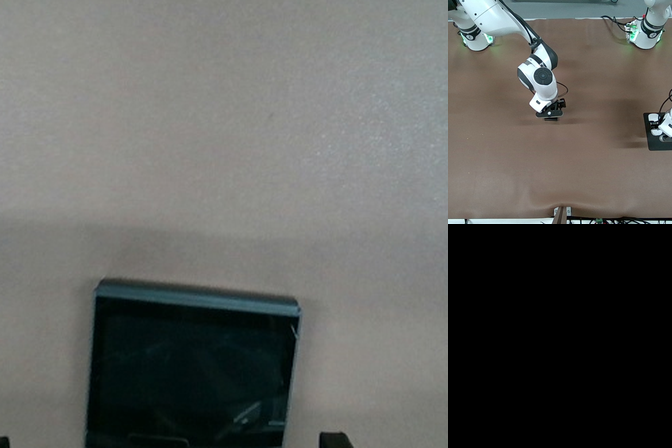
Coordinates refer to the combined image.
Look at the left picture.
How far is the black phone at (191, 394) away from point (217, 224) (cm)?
6.3 cm
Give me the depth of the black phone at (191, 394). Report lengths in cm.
18.5 cm
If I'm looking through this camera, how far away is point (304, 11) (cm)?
19.0 cm
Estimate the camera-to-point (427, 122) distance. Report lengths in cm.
19.3 cm
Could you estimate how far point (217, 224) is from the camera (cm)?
19.5 cm
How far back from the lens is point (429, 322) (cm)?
19.8 cm
